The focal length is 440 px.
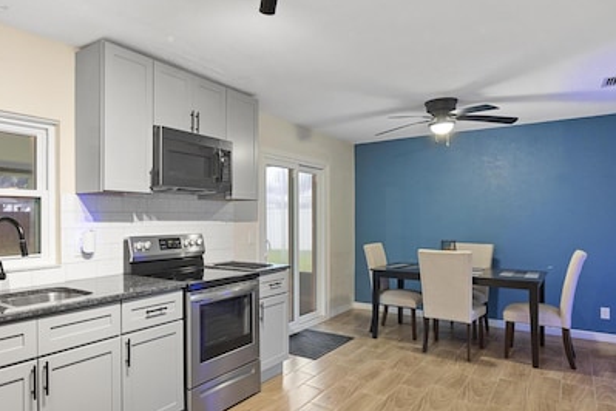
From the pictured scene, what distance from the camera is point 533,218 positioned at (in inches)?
220

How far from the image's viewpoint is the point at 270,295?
366 centimetres

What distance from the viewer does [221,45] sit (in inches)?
115

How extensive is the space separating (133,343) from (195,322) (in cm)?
48

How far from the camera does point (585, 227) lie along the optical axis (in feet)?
17.6

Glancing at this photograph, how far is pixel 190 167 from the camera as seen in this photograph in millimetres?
3235

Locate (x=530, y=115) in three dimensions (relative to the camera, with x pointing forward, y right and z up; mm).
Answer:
(5212, 2310, 947)

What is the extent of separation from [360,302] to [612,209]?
3.07 m

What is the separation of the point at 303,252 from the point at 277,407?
265cm

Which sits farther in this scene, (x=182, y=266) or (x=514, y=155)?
(x=514, y=155)

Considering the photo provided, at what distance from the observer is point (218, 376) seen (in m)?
2.96

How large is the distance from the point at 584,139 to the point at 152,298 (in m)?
4.98

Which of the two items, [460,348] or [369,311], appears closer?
[460,348]

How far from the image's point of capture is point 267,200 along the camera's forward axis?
4929 millimetres

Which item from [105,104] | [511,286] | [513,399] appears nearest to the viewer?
[105,104]

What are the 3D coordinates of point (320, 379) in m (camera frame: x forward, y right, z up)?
(3.68, 0.08, -1.45)

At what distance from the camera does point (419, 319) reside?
6.02 metres

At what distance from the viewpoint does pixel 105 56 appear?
2672 millimetres

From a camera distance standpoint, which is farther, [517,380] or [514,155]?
[514,155]

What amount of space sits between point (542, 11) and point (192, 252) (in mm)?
2842

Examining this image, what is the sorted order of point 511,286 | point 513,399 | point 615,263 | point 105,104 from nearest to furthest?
point 105,104, point 513,399, point 511,286, point 615,263

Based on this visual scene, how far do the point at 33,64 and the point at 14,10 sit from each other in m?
0.37

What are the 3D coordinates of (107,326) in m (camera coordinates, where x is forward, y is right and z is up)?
(2.23, -1.09, -0.66)
